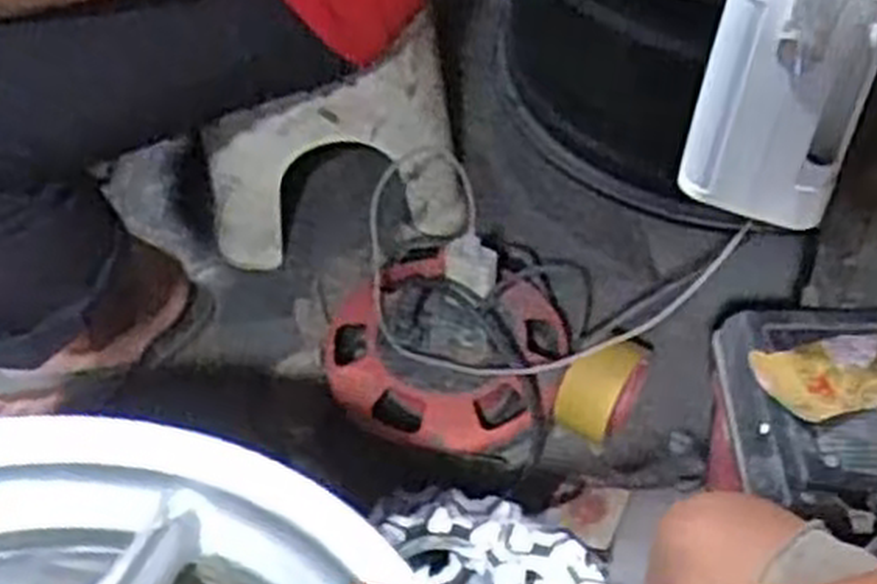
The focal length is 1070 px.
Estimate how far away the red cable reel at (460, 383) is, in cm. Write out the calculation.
Edges: (319, 350), (571, 350)
Physical size ≈ 21.9 cm
Size in pixels = 571 - 319 = 252 px
Distance = focal length * physical size / size in pixels = 1070 * 21.9 / 252 = 93.0 cm
